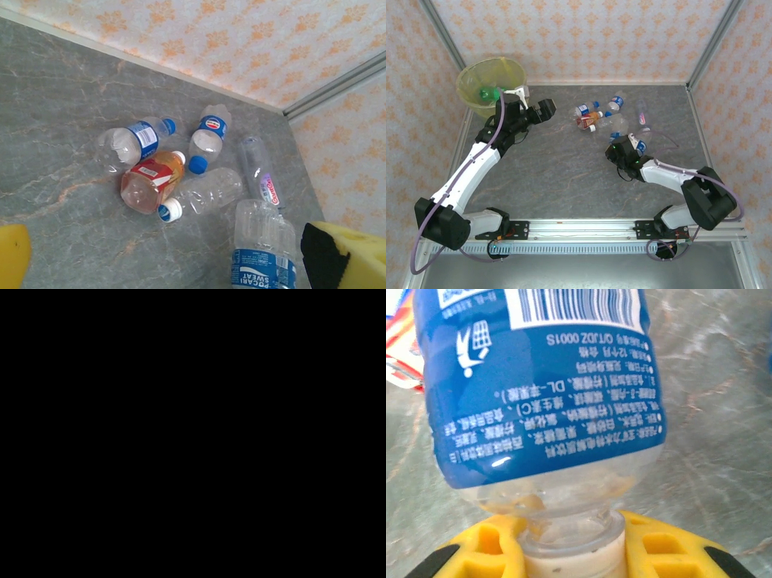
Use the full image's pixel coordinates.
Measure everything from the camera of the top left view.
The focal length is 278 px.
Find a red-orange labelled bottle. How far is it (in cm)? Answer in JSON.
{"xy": [150, 183], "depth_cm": 35.7}
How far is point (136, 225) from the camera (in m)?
0.396
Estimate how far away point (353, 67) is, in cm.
72.6
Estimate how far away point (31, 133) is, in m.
0.370
